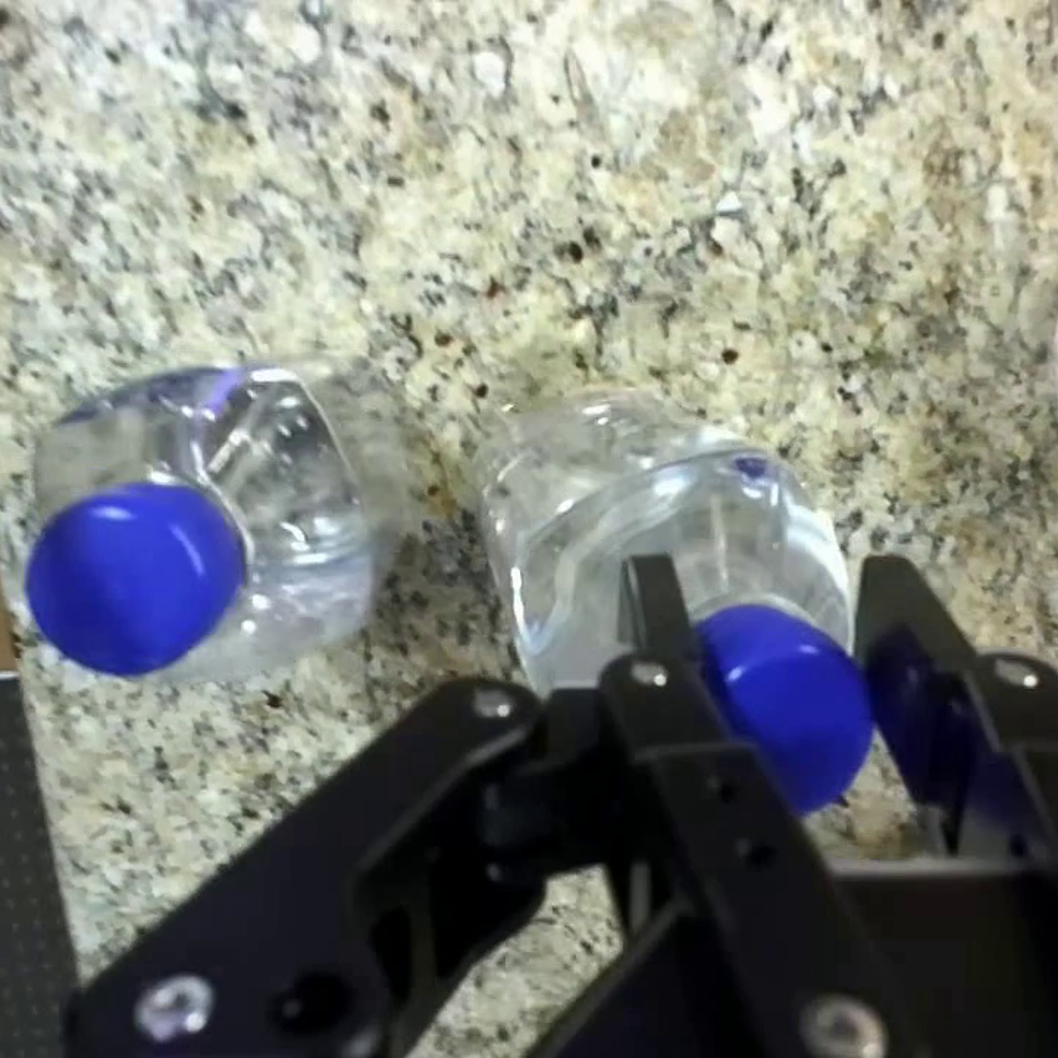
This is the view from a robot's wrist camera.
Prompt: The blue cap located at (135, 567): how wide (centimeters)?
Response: 3.3

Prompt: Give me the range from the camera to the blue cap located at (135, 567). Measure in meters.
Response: 0.174

